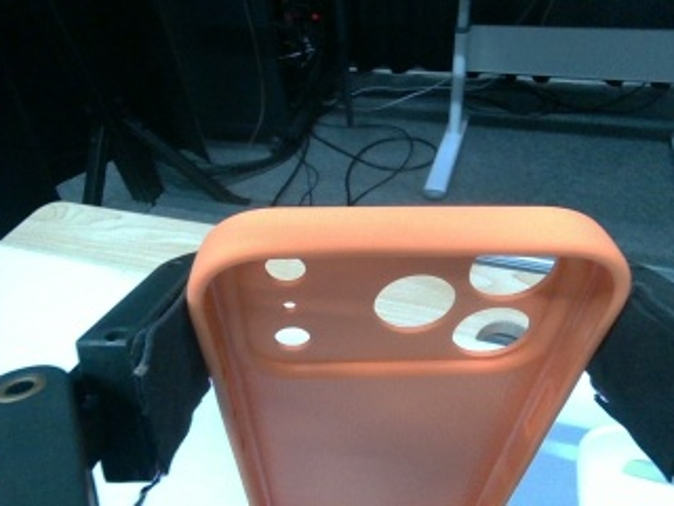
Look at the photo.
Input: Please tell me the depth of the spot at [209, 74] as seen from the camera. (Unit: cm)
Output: That's 148.3 cm.
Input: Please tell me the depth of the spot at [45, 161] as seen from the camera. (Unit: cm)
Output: That's 131.7 cm.
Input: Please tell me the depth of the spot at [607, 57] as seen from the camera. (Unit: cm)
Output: That's 134.9 cm.
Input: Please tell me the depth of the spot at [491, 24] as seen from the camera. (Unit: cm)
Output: That's 152.4 cm.
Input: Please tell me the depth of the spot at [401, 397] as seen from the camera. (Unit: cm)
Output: That's 9.4 cm.
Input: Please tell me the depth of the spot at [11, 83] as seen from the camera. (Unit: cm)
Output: That's 118.1 cm.
